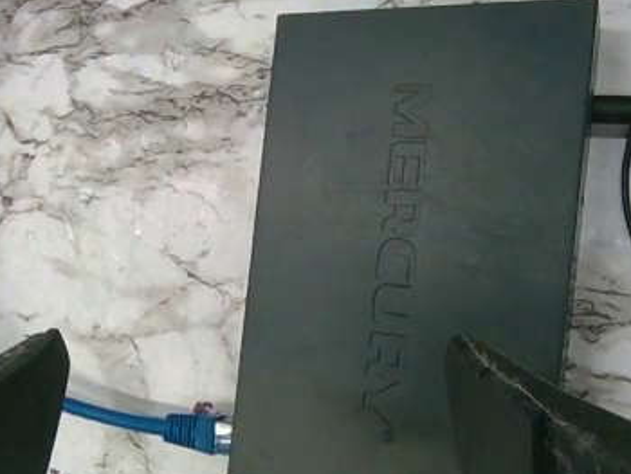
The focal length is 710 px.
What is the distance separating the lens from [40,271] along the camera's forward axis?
0.304m

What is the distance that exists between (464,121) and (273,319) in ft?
0.283

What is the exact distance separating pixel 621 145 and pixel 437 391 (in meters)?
0.093

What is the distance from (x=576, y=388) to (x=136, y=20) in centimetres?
22.0

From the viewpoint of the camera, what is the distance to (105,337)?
287 millimetres

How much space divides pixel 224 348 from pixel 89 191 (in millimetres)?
93

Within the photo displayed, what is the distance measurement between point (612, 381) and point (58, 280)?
21.9 centimetres

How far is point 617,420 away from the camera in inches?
3.78

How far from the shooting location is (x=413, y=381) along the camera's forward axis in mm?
212

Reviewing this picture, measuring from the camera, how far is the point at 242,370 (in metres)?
0.234

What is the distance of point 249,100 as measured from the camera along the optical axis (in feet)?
0.886

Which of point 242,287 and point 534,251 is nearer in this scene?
point 534,251

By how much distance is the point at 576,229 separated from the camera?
199mm

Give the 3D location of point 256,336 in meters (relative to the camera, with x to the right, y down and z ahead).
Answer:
(-0.020, 0.033, 0.232)

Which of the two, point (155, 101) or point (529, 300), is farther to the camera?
point (155, 101)

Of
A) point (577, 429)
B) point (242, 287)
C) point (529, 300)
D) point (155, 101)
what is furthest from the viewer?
point (155, 101)

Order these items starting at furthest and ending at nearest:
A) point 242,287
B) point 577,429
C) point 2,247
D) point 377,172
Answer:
point 2,247 > point 242,287 > point 377,172 > point 577,429

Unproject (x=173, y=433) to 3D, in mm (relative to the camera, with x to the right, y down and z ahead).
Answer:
(-52, 72, 253)

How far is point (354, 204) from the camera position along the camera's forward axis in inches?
8.79

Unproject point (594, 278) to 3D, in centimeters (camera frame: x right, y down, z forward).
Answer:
(8.4, 1.3, 21.8)

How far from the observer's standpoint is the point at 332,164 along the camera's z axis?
0.227 meters

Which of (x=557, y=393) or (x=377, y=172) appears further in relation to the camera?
(x=377, y=172)

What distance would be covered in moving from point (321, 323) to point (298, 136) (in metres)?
0.061
